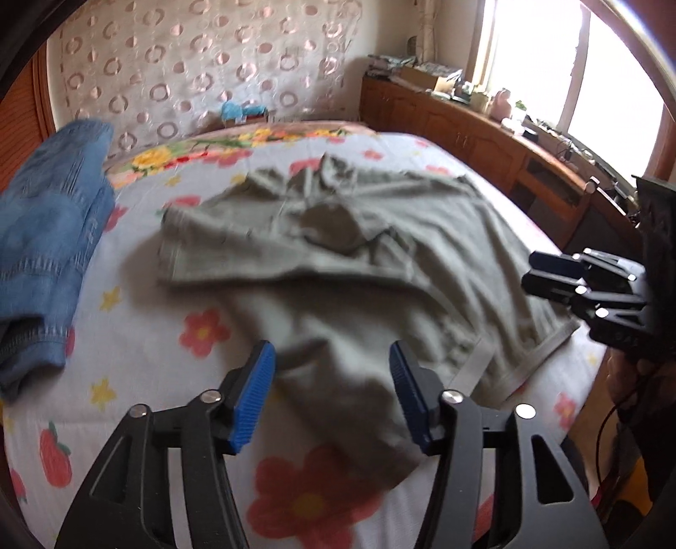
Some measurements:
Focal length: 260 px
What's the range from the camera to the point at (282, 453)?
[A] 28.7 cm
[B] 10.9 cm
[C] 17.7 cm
B
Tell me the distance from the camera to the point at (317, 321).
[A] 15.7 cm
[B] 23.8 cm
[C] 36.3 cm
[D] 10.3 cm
A
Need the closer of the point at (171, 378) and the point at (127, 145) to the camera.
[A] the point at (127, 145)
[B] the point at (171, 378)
B
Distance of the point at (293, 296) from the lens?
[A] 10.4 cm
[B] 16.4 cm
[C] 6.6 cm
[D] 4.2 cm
B
